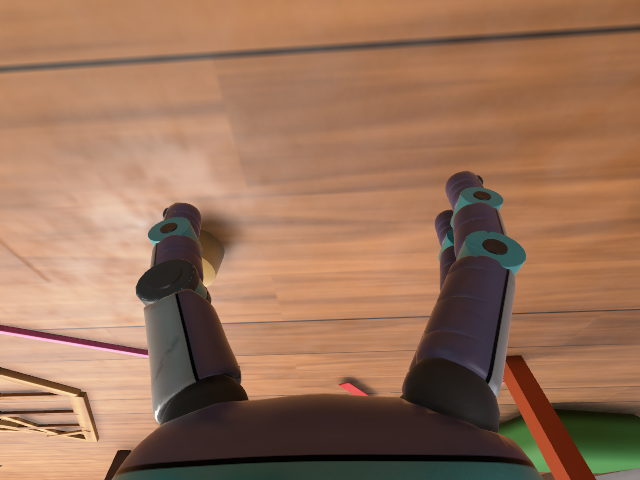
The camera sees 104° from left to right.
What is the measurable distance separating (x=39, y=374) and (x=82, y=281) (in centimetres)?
46.9

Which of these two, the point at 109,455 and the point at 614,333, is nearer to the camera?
the point at 614,333

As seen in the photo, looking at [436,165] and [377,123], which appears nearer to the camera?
[377,123]

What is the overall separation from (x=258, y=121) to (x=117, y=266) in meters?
0.30

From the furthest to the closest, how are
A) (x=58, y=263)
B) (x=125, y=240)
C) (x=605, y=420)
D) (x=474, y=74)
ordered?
(x=605, y=420), (x=58, y=263), (x=125, y=240), (x=474, y=74)

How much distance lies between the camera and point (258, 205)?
29.0 cm

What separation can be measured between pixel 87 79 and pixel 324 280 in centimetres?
32.6

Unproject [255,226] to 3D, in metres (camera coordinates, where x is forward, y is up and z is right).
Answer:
(0.310, 0.017, -0.079)

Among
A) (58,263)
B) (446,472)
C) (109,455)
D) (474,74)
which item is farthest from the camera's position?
(109,455)

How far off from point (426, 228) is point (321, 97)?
0.20 m

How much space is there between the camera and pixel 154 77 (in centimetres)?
20.6

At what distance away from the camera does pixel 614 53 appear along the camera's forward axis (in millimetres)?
198

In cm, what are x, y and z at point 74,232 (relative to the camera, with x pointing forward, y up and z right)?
(31.4, 0.9, -30.6)

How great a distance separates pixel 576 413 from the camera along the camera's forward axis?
2.573ft

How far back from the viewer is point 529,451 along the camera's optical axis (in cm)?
77.6

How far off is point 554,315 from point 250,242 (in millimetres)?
538

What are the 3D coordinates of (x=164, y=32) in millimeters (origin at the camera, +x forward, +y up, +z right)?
(188, 155, -116)

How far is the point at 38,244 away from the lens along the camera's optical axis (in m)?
0.33

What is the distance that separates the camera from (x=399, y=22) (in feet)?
0.61

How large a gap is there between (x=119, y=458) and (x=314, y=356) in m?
1.35

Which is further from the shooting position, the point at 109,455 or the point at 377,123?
the point at 109,455

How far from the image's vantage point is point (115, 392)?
27.06 inches

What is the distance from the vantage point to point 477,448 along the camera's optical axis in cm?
3.5
